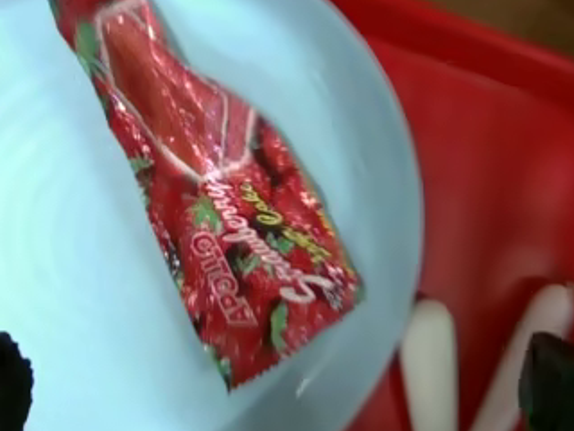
### The red-and-white wrapper at (212, 193) or the light blue plate at (24, 228): which one is nearer the fingertips? Answer in JSON.
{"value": "red-and-white wrapper"}

